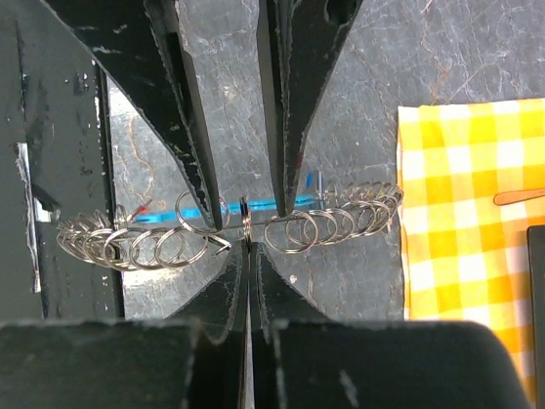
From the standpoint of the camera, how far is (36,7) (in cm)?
30.6

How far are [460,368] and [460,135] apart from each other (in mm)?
371

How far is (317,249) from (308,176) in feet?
0.219

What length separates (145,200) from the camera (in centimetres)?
32.6

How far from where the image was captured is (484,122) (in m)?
0.362

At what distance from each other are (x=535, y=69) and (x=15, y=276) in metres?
0.512

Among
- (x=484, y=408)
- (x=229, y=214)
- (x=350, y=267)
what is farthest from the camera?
(x=350, y=267)

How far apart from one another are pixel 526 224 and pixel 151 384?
42.7 cm

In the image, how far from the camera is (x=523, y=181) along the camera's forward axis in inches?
14.64

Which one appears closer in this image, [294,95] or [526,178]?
[294,95]

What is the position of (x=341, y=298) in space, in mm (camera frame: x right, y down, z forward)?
(63, 86, 353)

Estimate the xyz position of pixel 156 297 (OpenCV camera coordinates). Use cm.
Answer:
(-10.1, 8.1, 32.9)

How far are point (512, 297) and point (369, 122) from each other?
21.5 cm

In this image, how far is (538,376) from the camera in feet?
1.206

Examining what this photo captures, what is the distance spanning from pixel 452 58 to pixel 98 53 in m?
0.368

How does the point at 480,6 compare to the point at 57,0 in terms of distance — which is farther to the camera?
the point at 480,6

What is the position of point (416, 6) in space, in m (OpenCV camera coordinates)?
(0.134, -0.185, 0.356)

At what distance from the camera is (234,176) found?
33.6cm

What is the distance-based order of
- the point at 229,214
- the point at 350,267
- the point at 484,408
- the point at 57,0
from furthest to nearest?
the point at 350,267 → the point at 229,214 → the point at 57,0 → the point at 484,408

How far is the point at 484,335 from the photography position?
1.37 inches

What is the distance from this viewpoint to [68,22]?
2.77 inches

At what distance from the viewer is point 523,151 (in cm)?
37.0

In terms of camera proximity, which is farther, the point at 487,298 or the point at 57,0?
the point at 487,298
